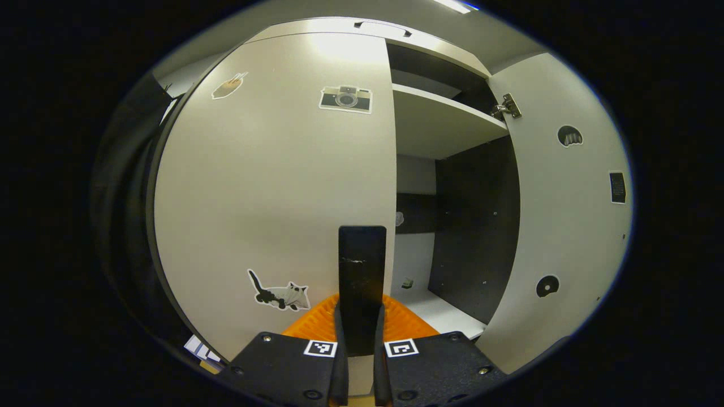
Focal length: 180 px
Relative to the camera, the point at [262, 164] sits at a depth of 13 cm.
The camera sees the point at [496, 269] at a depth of 25 cm.
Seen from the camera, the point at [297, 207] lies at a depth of 14 cm.
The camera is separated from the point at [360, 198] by 15 cm.
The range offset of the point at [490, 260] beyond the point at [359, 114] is 12 cm.
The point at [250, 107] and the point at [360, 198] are 15 cm apart.
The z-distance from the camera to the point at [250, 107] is 13 cm.
